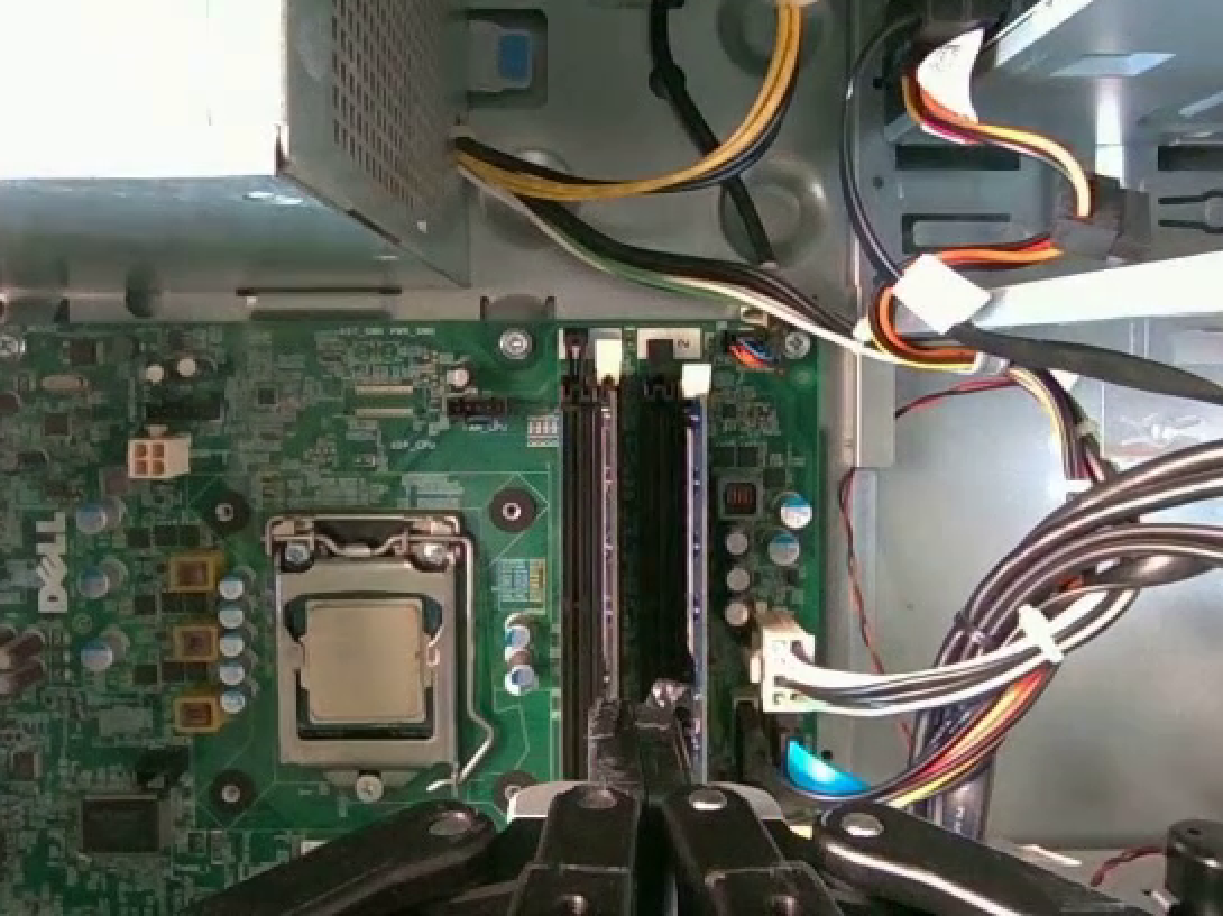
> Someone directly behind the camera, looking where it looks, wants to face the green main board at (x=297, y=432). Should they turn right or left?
left
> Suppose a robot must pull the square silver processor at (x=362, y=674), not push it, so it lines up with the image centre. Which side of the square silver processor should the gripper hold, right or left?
right
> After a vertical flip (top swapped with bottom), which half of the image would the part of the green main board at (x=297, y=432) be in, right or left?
left
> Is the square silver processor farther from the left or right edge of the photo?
right
